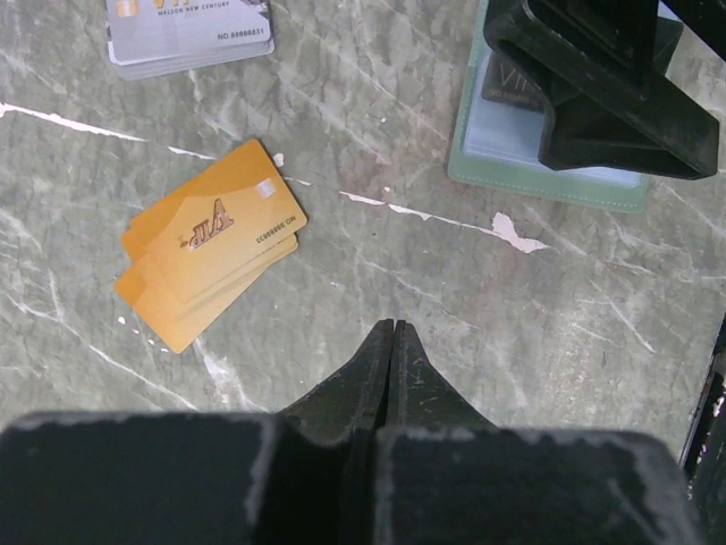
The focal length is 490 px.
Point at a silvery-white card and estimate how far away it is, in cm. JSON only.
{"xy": [162, 28], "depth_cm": 25.8}
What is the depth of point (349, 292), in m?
0.270
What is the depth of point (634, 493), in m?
0.031
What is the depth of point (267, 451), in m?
0.033
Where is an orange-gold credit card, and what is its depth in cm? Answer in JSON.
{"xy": [219, 221], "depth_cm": 26.6}
